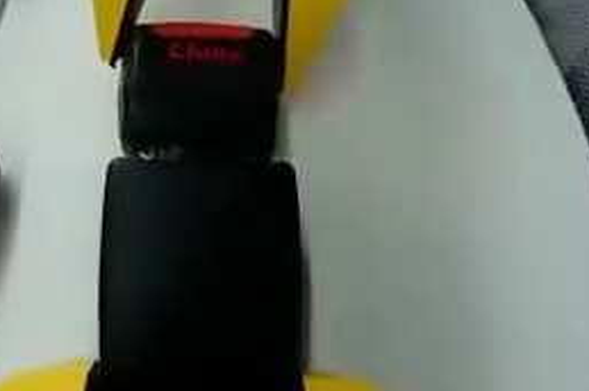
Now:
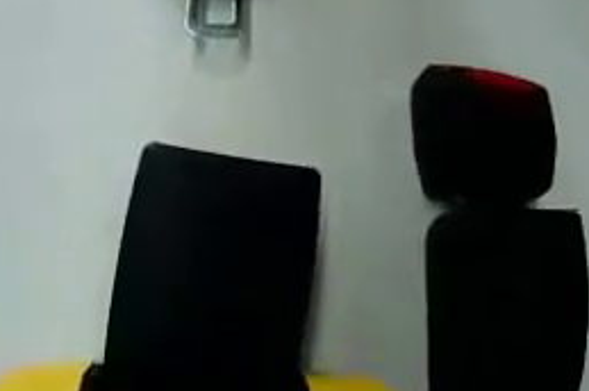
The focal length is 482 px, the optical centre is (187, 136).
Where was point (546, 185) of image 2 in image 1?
[269, 141]
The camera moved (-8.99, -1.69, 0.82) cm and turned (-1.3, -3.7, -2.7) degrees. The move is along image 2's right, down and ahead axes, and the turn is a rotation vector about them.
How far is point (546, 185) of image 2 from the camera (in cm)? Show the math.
In image 1: (269, 141)
Lens distortion: too large to triangulate
Depth ≈ 13.1 cm
